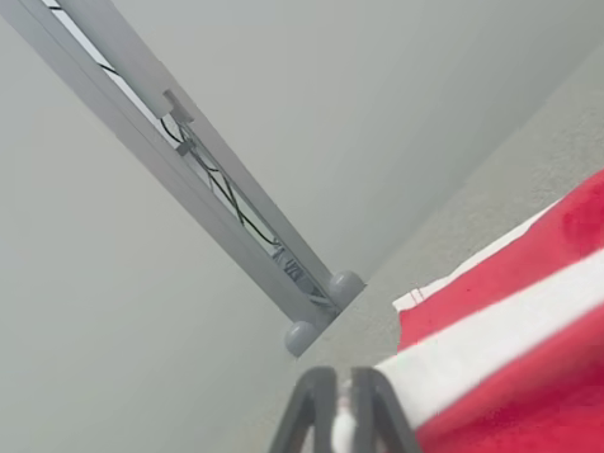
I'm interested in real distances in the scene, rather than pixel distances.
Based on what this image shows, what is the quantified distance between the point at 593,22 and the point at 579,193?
61.5cm

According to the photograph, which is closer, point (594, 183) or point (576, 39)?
point (594, 183)

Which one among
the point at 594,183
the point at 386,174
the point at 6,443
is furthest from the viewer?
the point at 386,174

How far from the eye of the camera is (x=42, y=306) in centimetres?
60.9

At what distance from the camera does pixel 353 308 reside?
40.4 centimetres

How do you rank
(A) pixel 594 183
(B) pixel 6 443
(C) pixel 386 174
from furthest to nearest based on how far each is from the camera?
(C) pixel 386 174, (B) pixel 6 443, (A) pixel 594 183

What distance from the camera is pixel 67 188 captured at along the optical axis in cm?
60.8

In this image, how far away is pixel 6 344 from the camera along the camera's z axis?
59.9cm

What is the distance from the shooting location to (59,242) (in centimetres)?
60.9

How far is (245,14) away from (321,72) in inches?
3.71

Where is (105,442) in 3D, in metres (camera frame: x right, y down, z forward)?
(-0.209, 0.228, 0.646)

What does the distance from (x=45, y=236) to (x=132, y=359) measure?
148mm

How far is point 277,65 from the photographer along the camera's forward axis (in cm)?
66.9

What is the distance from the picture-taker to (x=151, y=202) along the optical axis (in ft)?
2.094

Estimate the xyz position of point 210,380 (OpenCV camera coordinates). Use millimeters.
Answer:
(-102, 171, 683)

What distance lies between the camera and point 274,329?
0.710 metres

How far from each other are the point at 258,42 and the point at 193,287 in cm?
25.3

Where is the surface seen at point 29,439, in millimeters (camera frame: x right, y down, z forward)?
(-274, 214, 616)

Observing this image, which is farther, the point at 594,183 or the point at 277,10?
the point at 277,10

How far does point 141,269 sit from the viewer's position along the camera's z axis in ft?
2.101

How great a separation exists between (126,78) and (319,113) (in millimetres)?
195

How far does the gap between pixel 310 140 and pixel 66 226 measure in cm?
26.1

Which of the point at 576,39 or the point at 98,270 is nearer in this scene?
the point at 98,270
